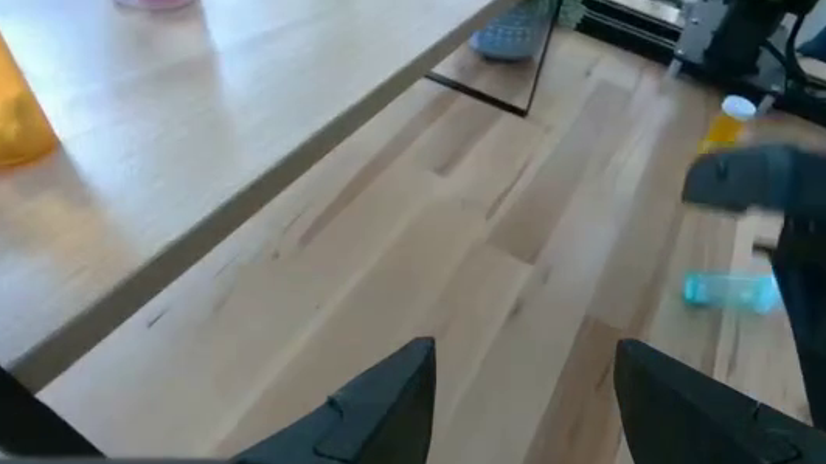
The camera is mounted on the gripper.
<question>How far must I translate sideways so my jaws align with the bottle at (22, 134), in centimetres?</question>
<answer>Looks like 13.5 centimetres to the left.</answer>
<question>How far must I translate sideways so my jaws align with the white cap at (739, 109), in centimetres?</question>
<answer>Looks like 19.8 centimetres to the right.</answer>
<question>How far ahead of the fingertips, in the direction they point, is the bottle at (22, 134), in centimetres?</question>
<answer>Around 4.1 centimetres forward.</answer>
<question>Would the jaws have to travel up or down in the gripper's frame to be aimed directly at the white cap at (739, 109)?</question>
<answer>Move up.</answer>
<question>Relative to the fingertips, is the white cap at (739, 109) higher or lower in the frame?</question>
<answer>In the frame, the white cap at (739, 109) appears higher than the fingertips.</answer>
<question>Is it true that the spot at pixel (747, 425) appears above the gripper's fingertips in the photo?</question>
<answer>No.</answer>
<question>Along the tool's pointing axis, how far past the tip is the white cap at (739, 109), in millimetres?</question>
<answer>344 millimetres ahead.</answer>
